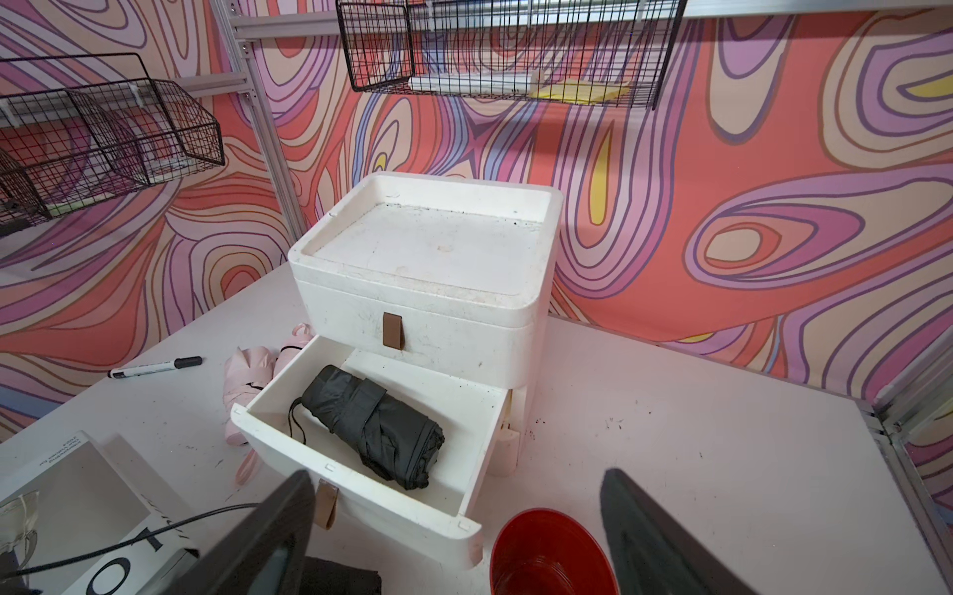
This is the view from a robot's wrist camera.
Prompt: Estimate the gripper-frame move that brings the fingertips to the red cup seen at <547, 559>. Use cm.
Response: 8.7 centimetres to the right, 28.3 centimetres down and 12.9 centimetres forward

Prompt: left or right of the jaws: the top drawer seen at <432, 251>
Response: left

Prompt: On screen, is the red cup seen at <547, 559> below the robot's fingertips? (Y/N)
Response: Y

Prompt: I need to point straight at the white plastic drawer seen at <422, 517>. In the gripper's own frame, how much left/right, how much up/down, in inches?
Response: 1.2 inches to the left and 6.5 inches down

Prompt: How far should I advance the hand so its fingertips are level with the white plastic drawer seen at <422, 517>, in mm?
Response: 95 millimetres

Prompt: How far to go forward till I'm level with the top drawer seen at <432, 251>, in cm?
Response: 30.7 centimetres

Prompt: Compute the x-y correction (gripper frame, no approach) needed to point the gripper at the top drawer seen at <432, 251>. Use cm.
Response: 3.6 centimetres to the left and 4.1 centimetres down

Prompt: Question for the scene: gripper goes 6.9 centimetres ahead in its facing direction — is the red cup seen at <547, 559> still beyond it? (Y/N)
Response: Y

